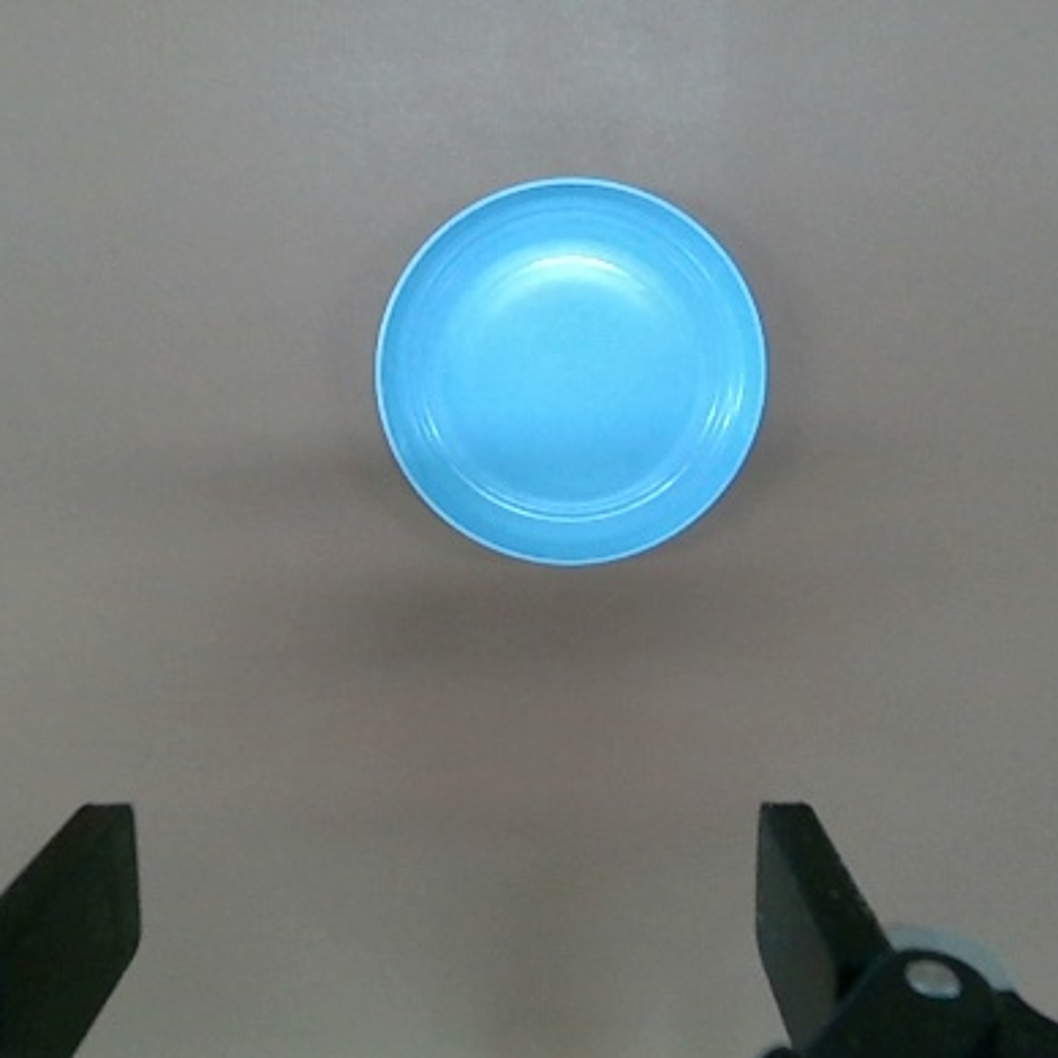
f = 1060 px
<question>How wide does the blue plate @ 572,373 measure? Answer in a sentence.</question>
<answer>That'd be about 7.7 in.</answer>
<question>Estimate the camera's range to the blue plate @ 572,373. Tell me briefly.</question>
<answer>21.7 in or so.</answer>
